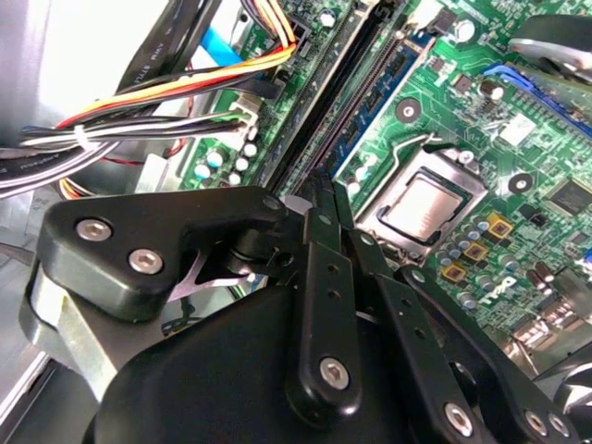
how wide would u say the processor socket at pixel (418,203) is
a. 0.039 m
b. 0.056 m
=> b. 0.056 m
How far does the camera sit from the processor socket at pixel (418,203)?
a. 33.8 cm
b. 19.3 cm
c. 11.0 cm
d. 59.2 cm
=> b. 19.3 cm
